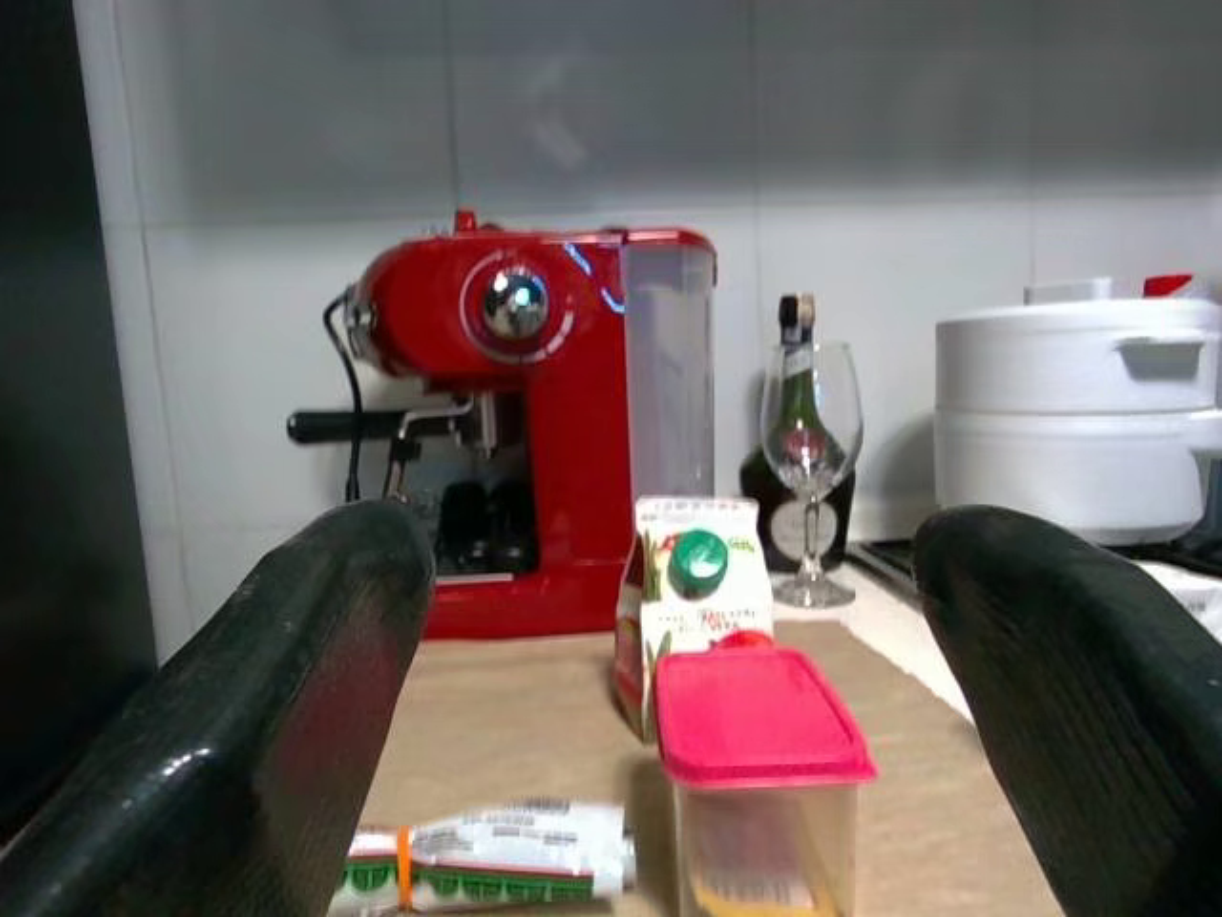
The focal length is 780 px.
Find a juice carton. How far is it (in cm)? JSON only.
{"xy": [694, 604], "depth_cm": 37.5}
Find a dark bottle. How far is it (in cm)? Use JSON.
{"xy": [791, 411], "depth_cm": 63.3}
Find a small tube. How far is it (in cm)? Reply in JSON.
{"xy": [489, 856], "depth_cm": 24.6}
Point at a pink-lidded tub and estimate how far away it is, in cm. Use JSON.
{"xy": [760, 793], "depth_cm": 22.6}
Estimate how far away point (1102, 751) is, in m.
0.07
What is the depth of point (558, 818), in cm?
25.7
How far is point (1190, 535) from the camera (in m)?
0.56
